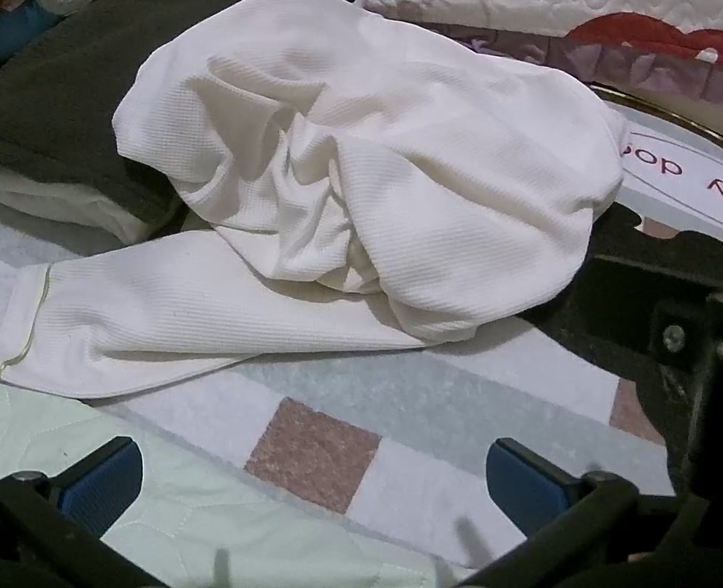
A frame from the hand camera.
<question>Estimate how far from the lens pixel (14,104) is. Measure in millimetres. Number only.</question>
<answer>370</answer>
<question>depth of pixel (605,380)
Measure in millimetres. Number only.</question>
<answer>360</answer>
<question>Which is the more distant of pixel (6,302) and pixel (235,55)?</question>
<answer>pixel (6,302)</answer>
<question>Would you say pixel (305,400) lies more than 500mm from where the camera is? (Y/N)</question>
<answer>N</answer>
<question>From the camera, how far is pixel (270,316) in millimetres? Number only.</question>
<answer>373</answer>
